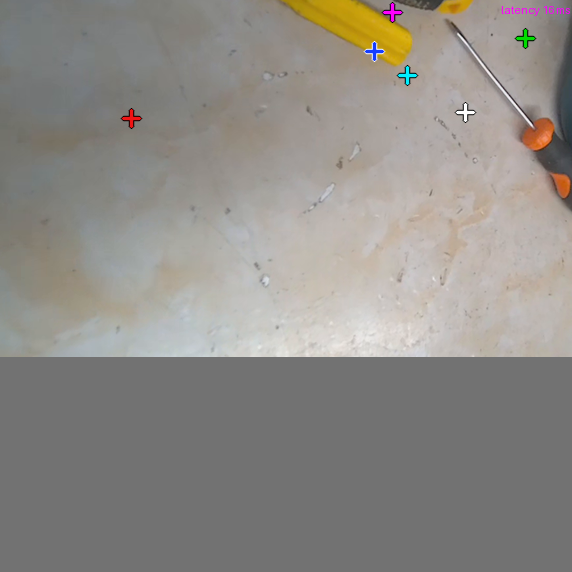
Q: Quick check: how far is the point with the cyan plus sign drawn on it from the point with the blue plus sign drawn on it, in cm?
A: 2.8 centimeters
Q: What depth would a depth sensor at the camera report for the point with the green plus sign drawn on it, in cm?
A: 22.3 centimeters
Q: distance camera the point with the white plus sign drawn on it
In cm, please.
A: 21.6 centimeters
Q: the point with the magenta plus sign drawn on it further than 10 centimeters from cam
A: yep
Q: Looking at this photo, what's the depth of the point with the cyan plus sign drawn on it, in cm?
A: 20.6 centimeters
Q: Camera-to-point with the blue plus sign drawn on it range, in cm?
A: 18.7 centimeters
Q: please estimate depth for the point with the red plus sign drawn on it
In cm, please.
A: 17.9 centimeters
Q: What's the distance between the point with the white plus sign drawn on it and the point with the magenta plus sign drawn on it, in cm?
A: 6.1 centimeters
